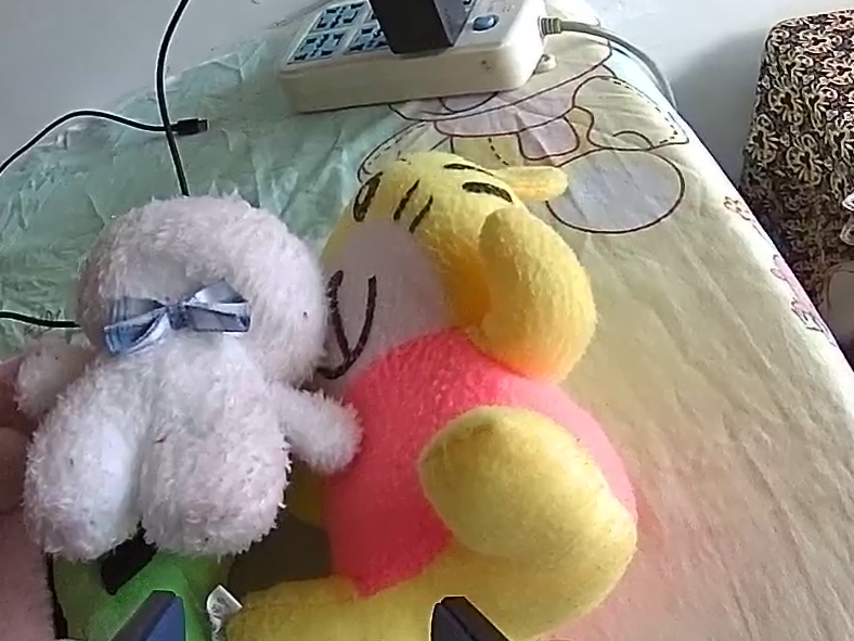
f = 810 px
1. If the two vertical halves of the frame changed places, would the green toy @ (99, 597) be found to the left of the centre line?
no
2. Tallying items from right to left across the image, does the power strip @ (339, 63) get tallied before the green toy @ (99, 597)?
yes
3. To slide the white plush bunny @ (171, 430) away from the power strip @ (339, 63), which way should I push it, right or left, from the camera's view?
left
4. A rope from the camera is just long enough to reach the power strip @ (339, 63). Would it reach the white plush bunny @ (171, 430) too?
yes
